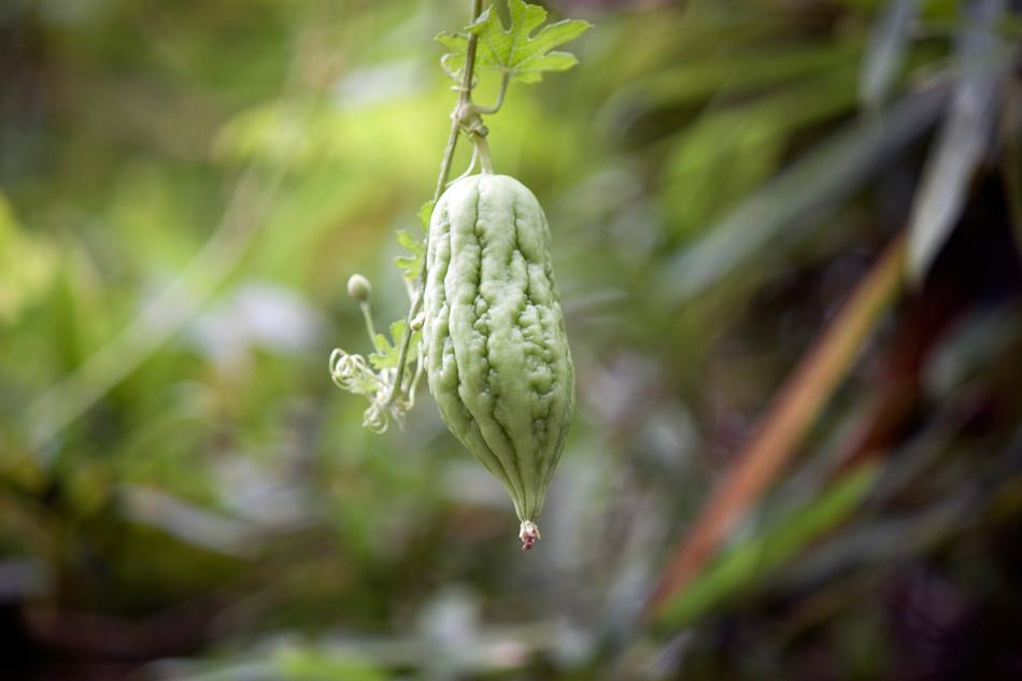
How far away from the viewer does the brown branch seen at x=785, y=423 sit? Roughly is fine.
84 cm
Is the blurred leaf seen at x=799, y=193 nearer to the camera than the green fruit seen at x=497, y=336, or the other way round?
The green fruit
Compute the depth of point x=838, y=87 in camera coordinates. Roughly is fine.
92 cm
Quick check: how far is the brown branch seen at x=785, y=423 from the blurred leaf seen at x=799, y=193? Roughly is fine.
13 cm
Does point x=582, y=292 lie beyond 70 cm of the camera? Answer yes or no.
Yes
